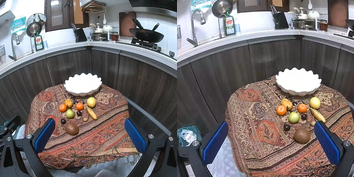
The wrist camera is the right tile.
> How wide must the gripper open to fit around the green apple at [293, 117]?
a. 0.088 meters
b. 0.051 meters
b
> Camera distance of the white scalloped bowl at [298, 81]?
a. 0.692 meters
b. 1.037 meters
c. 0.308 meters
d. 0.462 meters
a
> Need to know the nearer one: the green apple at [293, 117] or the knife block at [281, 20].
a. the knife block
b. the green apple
b
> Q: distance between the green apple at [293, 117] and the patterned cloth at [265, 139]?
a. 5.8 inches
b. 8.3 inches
a
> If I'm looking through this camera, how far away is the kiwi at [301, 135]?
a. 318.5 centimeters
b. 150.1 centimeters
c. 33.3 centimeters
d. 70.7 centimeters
c
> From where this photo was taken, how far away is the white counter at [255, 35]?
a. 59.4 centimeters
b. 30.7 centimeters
a
